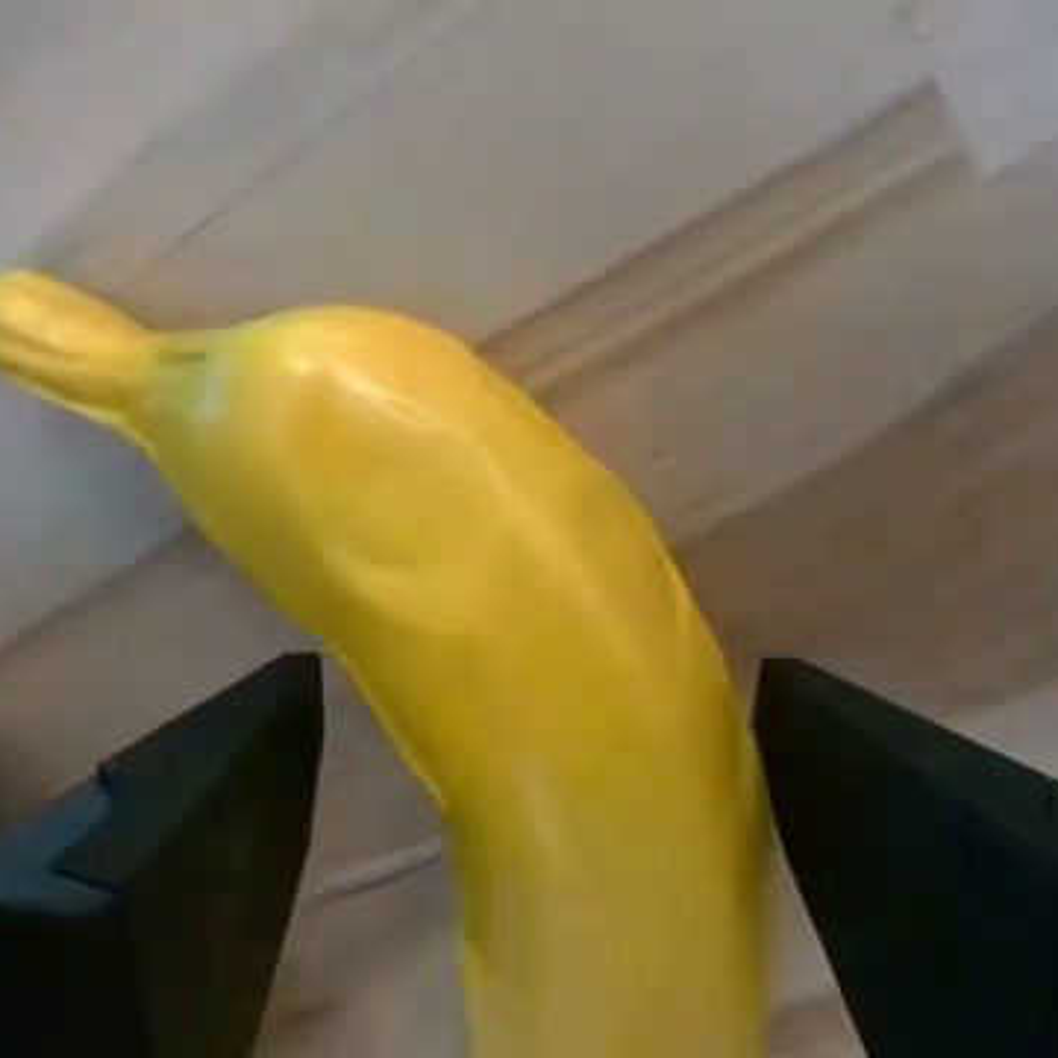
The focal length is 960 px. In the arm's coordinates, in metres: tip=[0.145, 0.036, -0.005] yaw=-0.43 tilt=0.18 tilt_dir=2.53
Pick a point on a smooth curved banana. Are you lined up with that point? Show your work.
Smooth curved banana: at (465, 636)
Spot straight below the gripper: (558, 703)
Offset right in the picture ~ -0.008 m
Offset up in the picture ~ 0.014 m
Picture right, in the arm's axes = (cos(yaw), sin(yaw)) = (cos(-0.43), sin(-0.43)) = (0.909, -0.417)
Picture up, in the arm's axes = (-sin(yaw), cos(yaw)) = (0.417, 0.909)
Move = offset right * picture right + offset up * picture up = -0.008 * (0.909, -0.417) + 0.014 * (0.417, 0.909) = (-0.001, 0.016) m
Target = tip + move = (0.145, 0.036) + (-0.001, 0.016) = (0.144, 0.052) m
Length of the move = sqrt((-0.001)**2 + 0.016**2) = 0.016 m
Lined up (within 0.02 m)? 0.016 < 0.02, so yes
